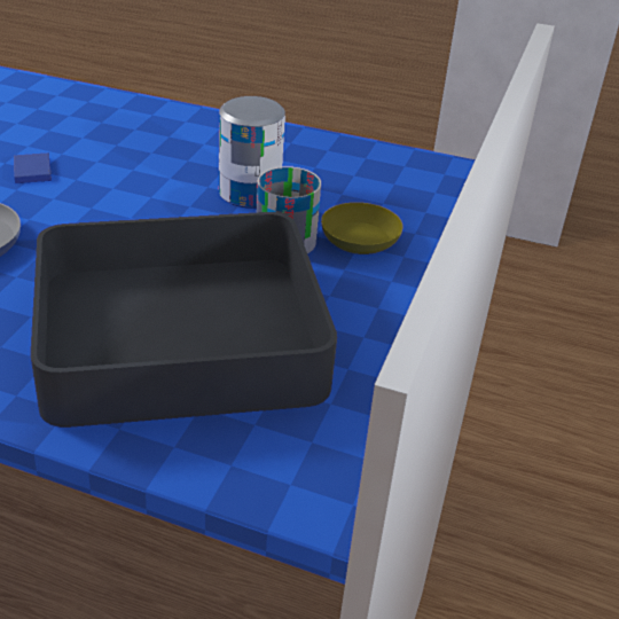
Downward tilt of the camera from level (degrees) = 37
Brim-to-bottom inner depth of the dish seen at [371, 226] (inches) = 0.8
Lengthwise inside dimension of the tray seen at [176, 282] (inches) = 9.7
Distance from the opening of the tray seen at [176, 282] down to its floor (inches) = 2.2
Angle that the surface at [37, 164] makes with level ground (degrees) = 0
